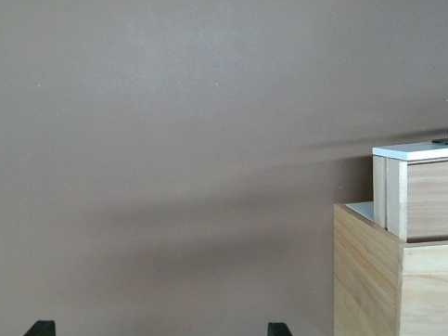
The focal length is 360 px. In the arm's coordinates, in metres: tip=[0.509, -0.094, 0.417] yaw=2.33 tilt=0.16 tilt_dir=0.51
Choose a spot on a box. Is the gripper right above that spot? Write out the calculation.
Box: pixel (404, 329)
Where the gripper would land: (189, 170)
Offset right in the picture ≈ 0.243 m
Offset up in the picture ≈ -0.148 m
Picture right, in the arm's axes = (cos(yaw), sin(yaw)) = (cos(2.33), sin(2.33)) = (-0.688, 0.725)
Picture up, in the arm's axes = (-sin(yaw), cos(yaw)) = (-0.725, -0.688)
Move = offset right · picture right + offset up · picture up = 0.243 · (-0.688, 0.725) + (-0.148) · (-0.725, -0.688) = (-0.060, 0.278) m
Target = tip + move = (0.509, -0.094) + (-0.060, 0.278) = (0.449, 0.184) m
Distance to move = √((-0.060)² + 0.278²) = 0.284 m
Lined up (within 0.02 m)? 0.284 ≥ 0.02, so no
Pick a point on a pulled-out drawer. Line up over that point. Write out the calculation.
Pulled-out drawer: pixel (438, 195)
Where the gripper would land: (189, 170)
Offset right in the picture ≈ 0.315 m
Offset up in the picture ≈ -0.015 m
Picture right, in the arm's axes = (cos(yaw), sin(yaw)) = (cos(2.33), sin(2.33)) = (-0.688, 0.725)
Picture up, in the arm's axes = (-sin(yaw), cos(yaw)) = (-0.725, -0.688)
Move = offset right · picture right + offset up · picture up = 0.315 · (-0.688, 0.725) + (-0.015) · (-0.725, -0.688) = (-0.206, 0.239) m
Target = tip + move = (0.509, -0.094) + (-0.206, 0.239) = (0.303, 0.145) m
Distance to move = √((-0.206)² + 0.239²) = 0.316 m
Lined up before the move (within 0.02 m)? 0.316 ≥ 0.02, so no
